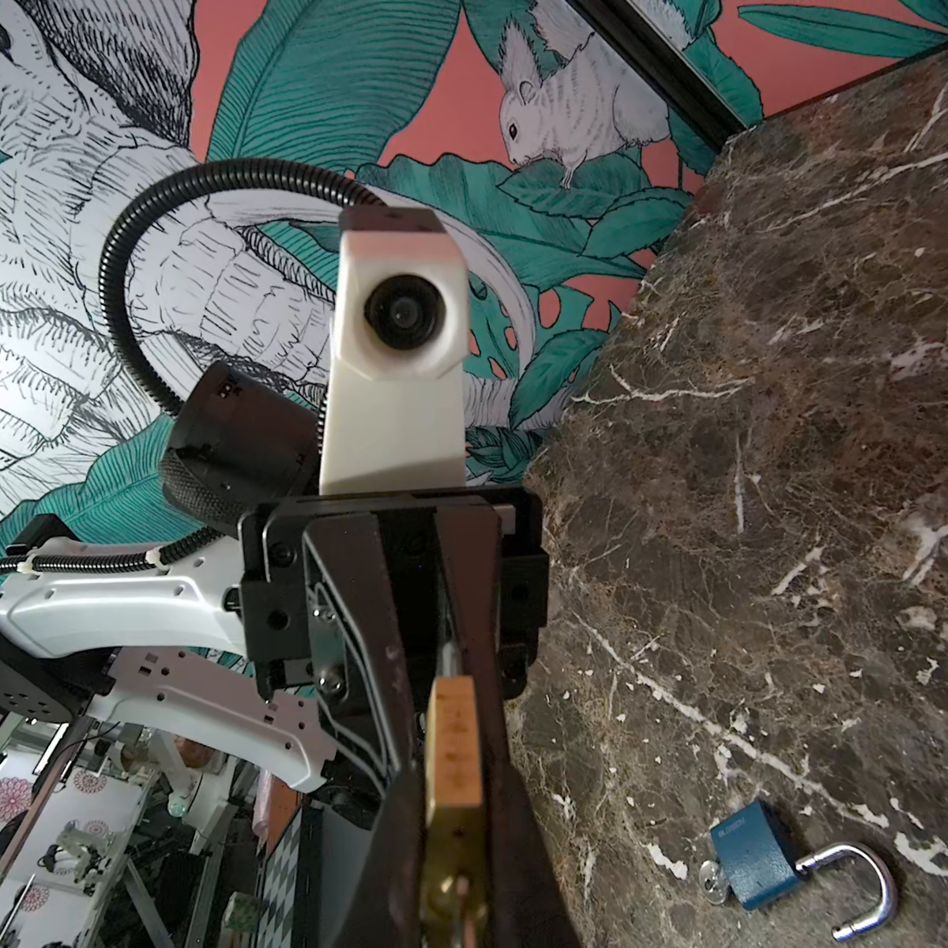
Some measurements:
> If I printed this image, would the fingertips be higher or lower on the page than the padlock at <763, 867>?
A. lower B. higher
B
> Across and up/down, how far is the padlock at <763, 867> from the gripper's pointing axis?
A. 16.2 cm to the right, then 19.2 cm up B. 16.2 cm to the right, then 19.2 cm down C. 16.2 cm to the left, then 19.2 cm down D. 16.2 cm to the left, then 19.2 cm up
B
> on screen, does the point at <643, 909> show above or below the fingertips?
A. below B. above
A
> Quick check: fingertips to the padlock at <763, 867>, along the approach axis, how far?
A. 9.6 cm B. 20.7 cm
A
